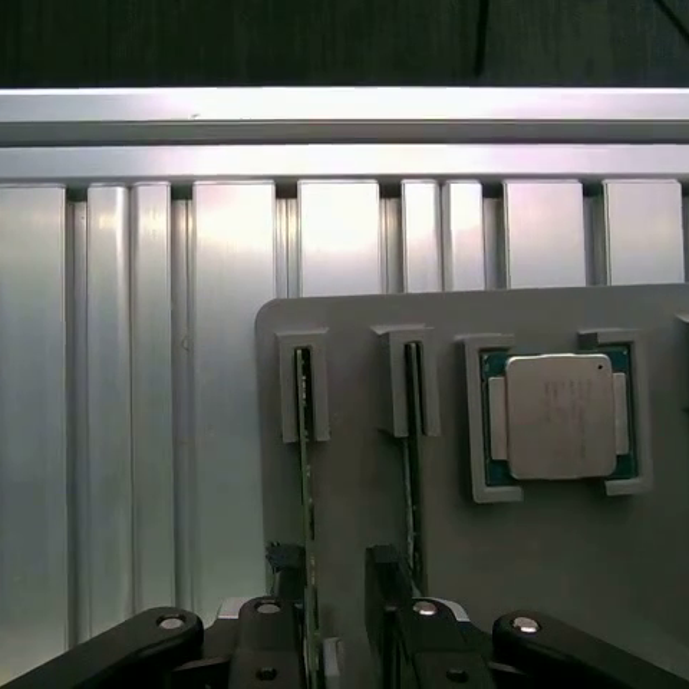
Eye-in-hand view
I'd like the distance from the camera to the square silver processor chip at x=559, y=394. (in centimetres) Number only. 19.4
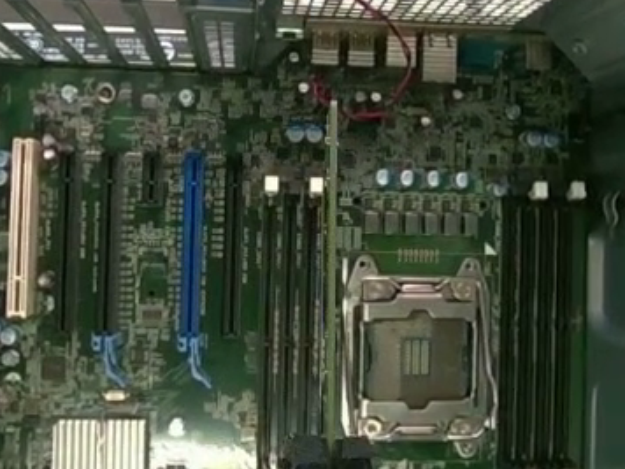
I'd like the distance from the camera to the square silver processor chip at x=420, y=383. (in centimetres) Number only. 35.7
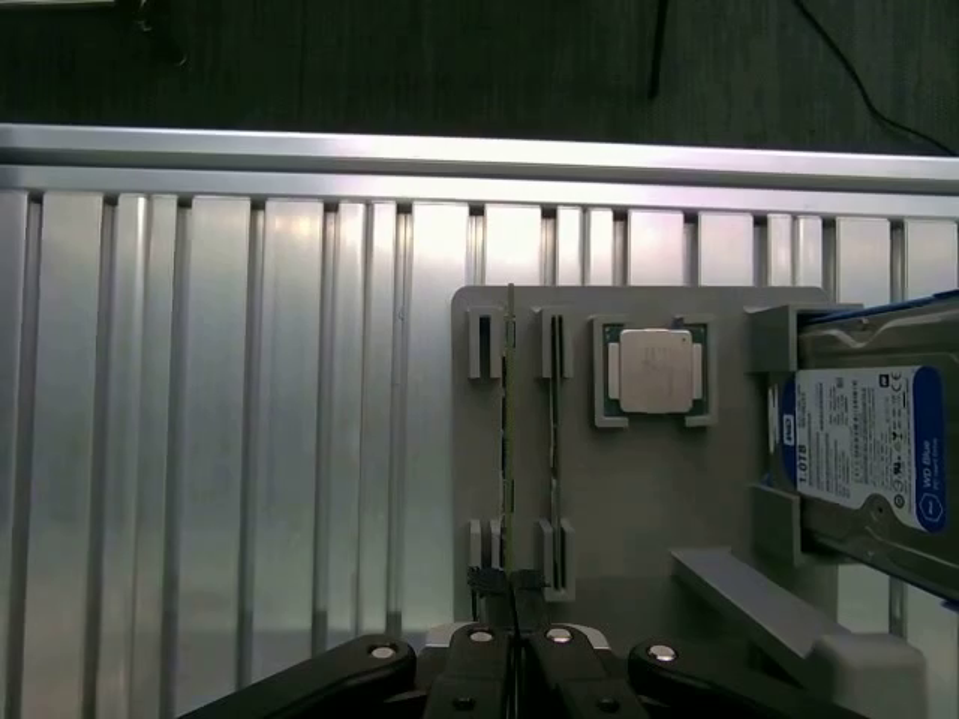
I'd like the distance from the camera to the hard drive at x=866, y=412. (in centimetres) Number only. 23.5
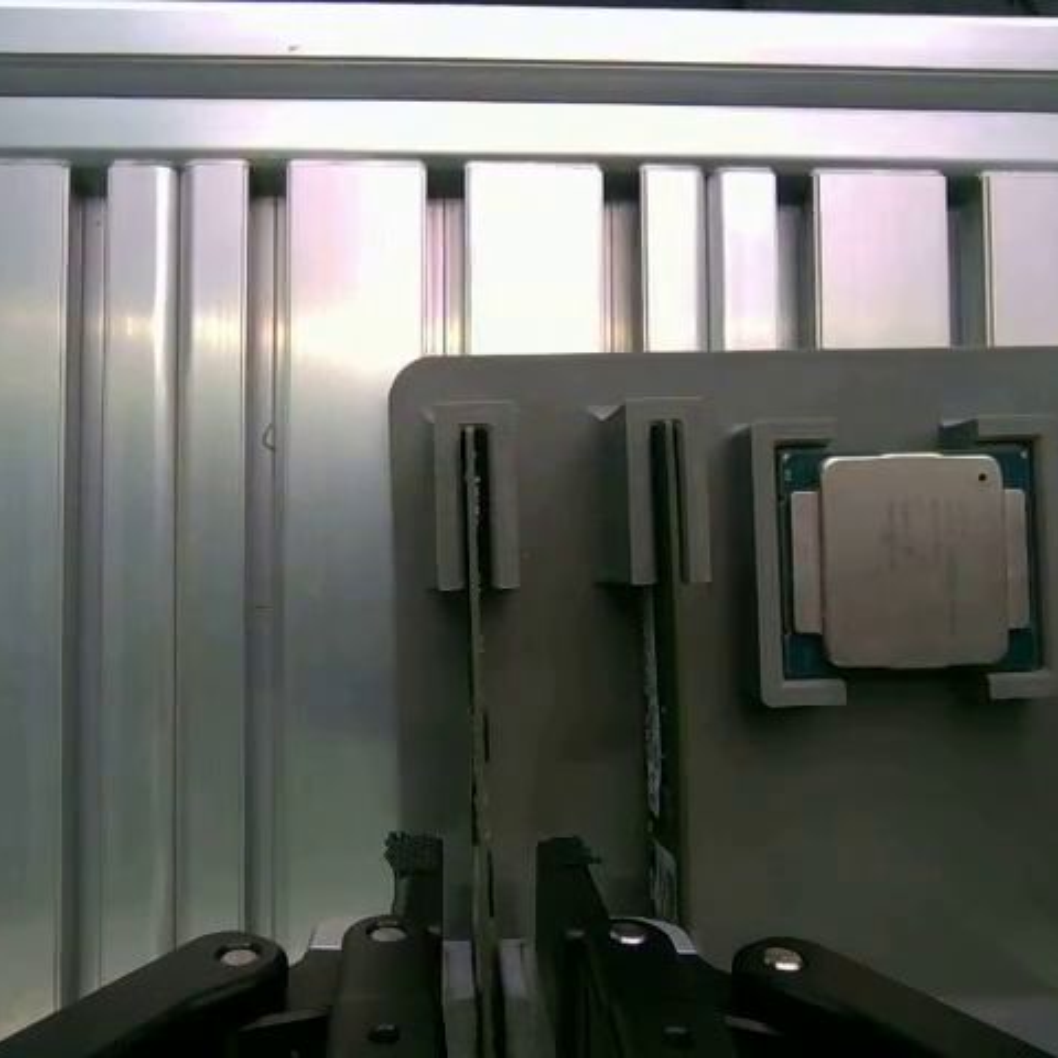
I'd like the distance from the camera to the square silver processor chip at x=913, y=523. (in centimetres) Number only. 17.3
